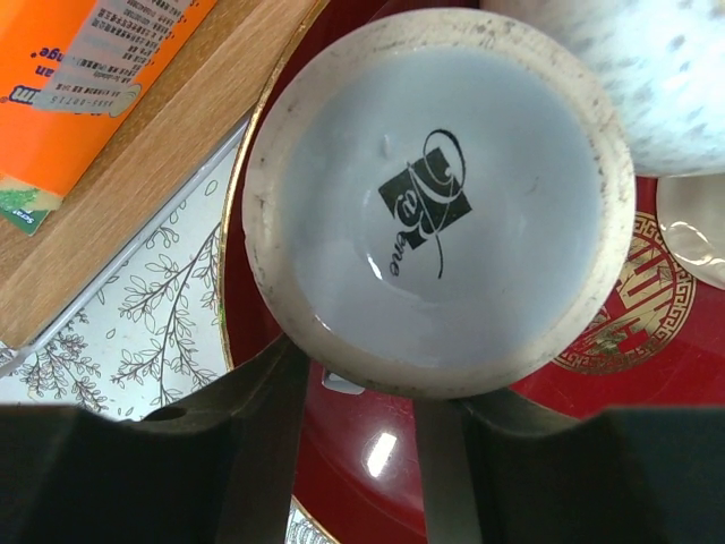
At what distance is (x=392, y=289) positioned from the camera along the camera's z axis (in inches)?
3.23

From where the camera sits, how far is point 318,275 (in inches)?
3.06

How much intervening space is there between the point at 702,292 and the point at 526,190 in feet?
0.503

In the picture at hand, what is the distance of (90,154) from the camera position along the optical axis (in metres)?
0.141

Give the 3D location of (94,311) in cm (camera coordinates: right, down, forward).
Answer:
(-11.1, 1.4, 18.3)

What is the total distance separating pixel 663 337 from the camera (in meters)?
0.185

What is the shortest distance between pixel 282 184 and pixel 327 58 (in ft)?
0.066

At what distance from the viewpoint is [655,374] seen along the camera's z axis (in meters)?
0.190

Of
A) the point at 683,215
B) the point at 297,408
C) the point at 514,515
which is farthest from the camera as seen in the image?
the point at 683,215

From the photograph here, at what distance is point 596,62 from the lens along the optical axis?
87 millimetres

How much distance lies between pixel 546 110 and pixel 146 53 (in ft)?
0.366

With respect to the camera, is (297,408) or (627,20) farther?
(297,408)

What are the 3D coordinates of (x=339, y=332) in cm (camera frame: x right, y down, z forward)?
(-0.4, 1.0, 8.1)

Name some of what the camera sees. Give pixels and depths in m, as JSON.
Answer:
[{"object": "white mug", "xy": [436, 204], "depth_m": 0.079}, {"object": "red plate", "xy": [374, 453], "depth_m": 0.199}]

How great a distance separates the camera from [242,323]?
16.3 cm

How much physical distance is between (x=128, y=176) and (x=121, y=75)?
0.136ft

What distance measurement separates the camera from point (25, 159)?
0.114 m

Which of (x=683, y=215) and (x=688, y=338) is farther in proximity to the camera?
(x=688, y=338)
